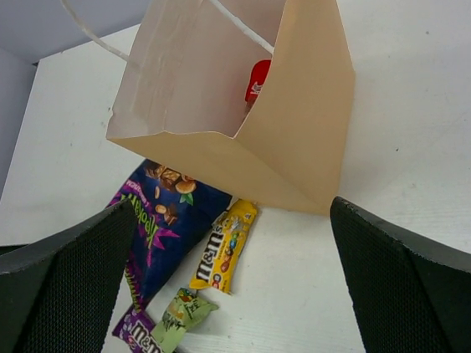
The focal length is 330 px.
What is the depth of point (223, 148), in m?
0.223
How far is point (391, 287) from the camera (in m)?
0.091
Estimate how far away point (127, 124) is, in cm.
26.4
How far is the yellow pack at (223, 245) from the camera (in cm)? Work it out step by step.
Physical size ≈ 4.8 cm
Edges: (208, 241), (240, 251)
Apparent size = √((240 − 208)² + (251 − 241)²) = 34 px
Distance = focal length × physical size / apparent size = 330 × 4.8 / 34 = 46.6 cm
